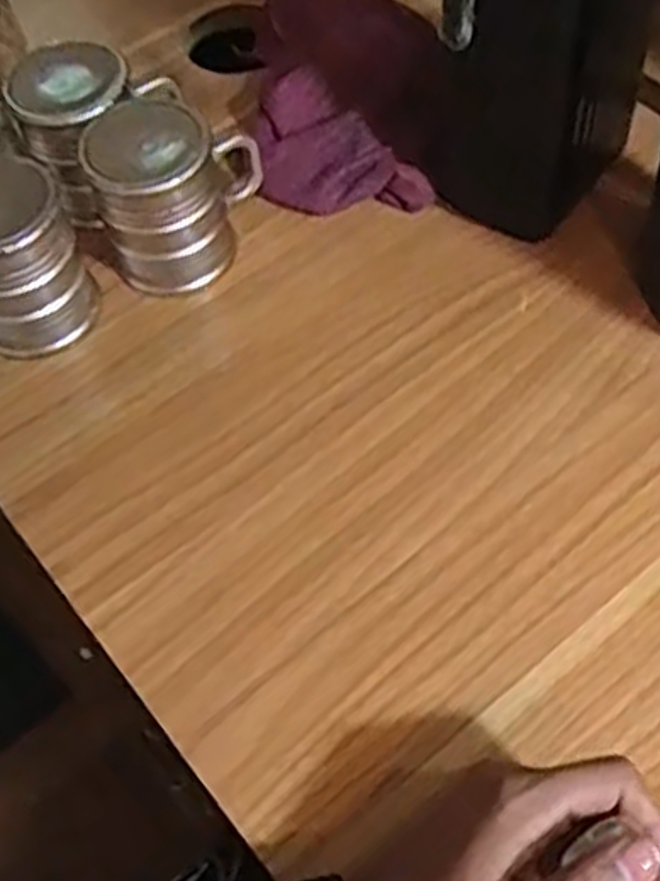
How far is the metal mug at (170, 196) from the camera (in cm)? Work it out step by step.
Opposite edges: (167, 97), (167, 296)
Real size: about 11.5 cm
Apparent size = 296 - 97 = 199 px
Focal length: about 1030 px
Distance = focal length * real size / apparent size = 1030 * 11.5 / 199 = 59.5 cm
